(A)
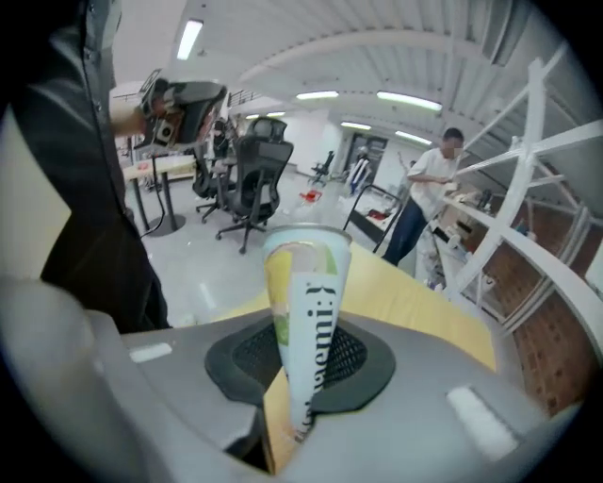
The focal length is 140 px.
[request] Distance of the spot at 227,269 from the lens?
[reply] It's about 1.14 metres away.
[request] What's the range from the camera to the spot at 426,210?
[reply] 1.01 metres, roughly.
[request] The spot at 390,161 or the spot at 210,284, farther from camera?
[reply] The spot at 390,161.
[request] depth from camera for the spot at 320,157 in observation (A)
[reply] About 5.08 metres from the camera.
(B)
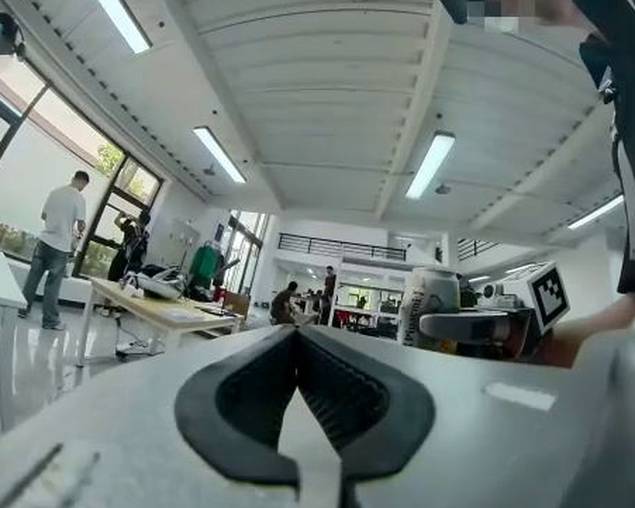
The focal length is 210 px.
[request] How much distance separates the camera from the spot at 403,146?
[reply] Around 2.00 metres.
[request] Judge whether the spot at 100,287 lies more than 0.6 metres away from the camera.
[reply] Yes.
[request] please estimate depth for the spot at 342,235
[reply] The spot at 342,235 sits about 4.87 metres away.
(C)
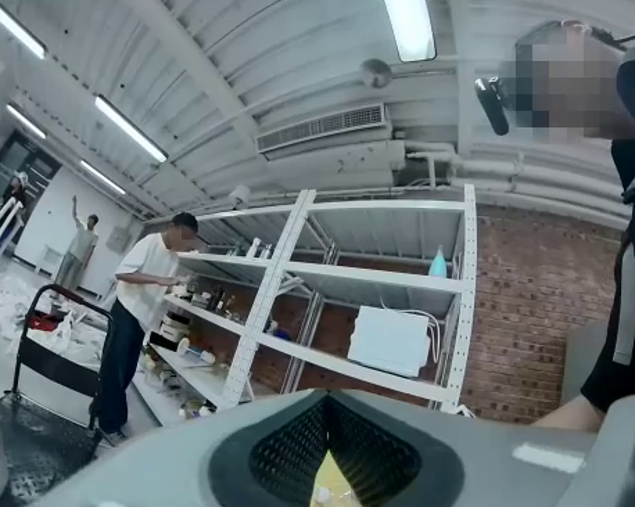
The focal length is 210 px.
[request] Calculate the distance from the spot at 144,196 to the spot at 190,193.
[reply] About 1.59 metres, straight-line.
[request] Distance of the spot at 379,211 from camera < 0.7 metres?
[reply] No.
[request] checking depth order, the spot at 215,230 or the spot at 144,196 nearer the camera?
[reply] The spot at 215,230 is nearer the lens.
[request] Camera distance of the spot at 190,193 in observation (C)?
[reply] That's 3.57 metres.
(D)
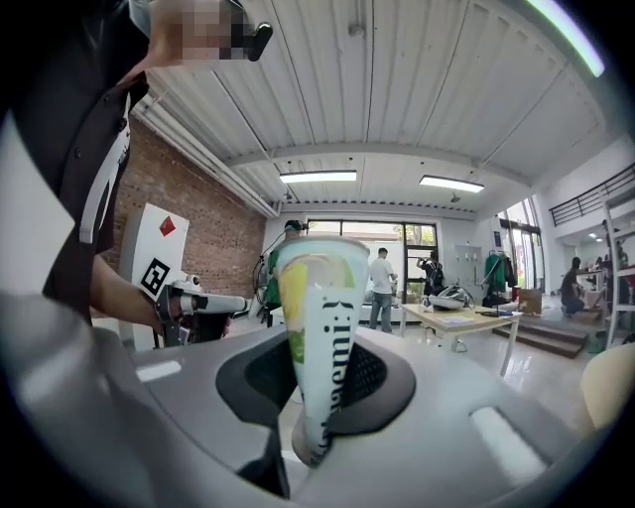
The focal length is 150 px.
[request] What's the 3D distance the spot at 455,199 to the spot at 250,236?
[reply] About 4.24 metres, straight-line.
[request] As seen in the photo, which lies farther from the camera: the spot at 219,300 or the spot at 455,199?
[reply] The spot at 455,199, by depth.
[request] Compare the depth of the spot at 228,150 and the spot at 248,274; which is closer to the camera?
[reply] I'd say the spot at 228,150.
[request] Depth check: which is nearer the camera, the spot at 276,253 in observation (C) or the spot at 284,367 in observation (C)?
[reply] The spot at 276,253 in observation (C) is nearer.
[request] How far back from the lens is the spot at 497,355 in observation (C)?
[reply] 0.97 metres or so.
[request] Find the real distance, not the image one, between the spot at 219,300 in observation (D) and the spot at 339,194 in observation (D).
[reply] It's about 3.30 metres.
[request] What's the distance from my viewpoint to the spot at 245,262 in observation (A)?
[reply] The depth is 1.25 metres.
